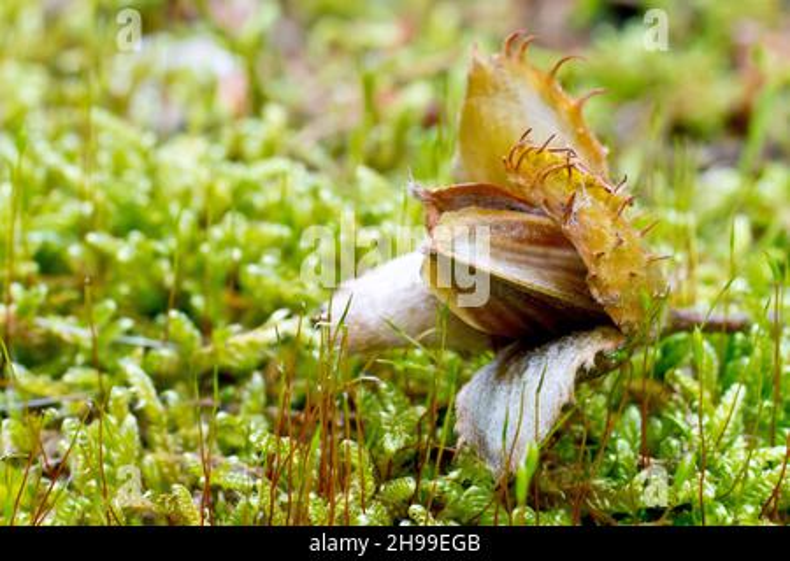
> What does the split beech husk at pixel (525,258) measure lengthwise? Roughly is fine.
around 0.04 metres
